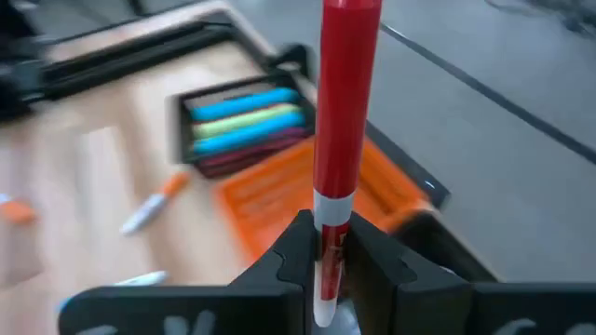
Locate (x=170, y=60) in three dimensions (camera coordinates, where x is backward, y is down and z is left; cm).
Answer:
(-50.4, -18.1, 21.4)

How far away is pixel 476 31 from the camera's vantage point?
2.035 metres

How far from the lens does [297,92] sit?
37.5cm

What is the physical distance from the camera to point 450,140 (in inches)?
58.23

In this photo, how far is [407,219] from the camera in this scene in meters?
0.244

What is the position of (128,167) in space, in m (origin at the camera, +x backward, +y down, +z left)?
(-0.367, -0.001, 0.208)

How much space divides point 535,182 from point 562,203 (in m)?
0.121

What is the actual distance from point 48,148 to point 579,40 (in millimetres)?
2691

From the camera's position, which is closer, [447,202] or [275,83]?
[275,83]

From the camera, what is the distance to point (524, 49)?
1.877 meters

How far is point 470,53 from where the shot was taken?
1888 millimetres

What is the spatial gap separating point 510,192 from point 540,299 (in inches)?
60.26

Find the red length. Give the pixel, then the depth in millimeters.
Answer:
(346, 102), 66 millimeters

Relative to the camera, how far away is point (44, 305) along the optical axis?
0.272m

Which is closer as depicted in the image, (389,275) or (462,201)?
(389,275)

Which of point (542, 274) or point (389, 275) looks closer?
point (389, 275)

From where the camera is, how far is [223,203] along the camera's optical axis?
0.867ft

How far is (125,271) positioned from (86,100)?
304 millimetres
